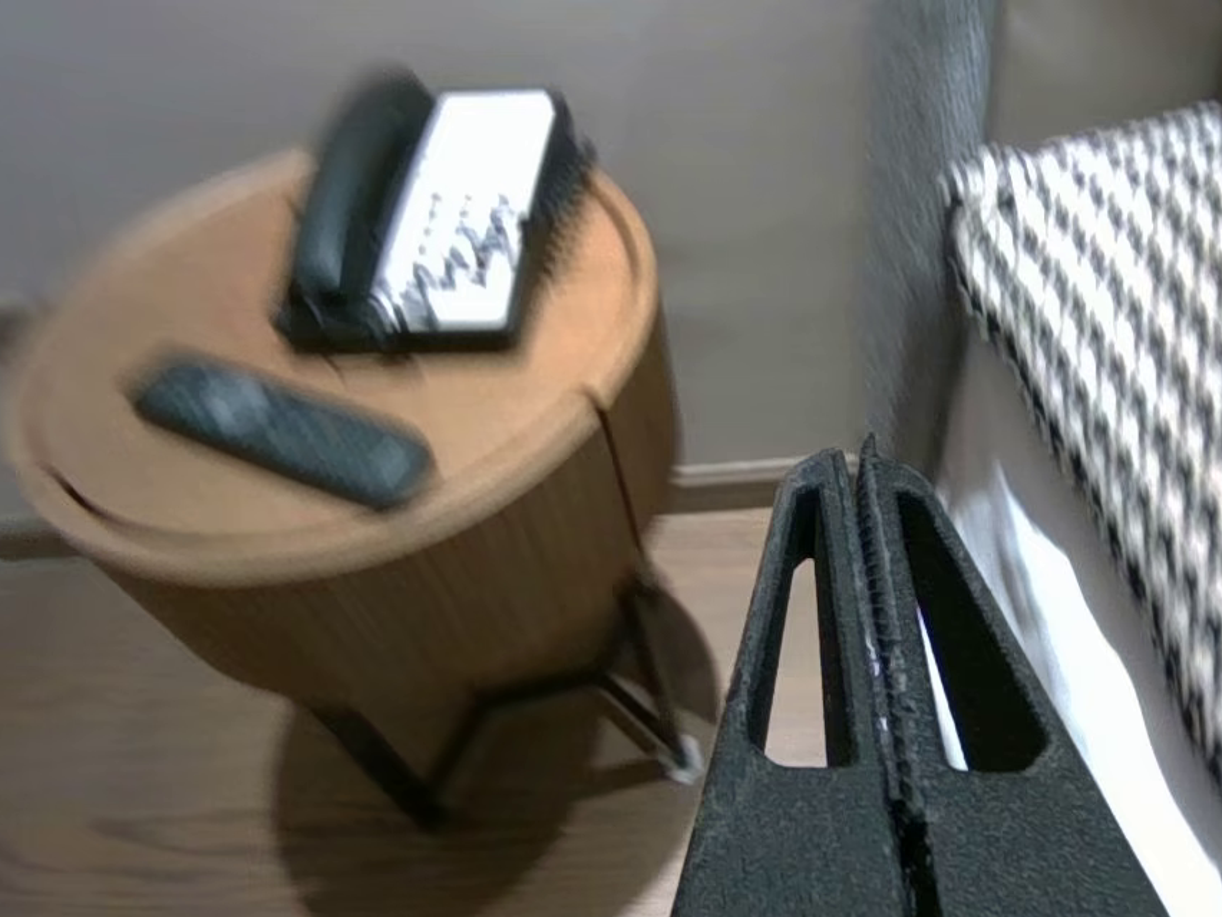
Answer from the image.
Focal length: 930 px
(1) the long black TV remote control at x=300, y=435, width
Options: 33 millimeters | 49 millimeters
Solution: 49 millimeters
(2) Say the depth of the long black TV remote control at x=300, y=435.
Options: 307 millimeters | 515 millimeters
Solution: 515 millimeters
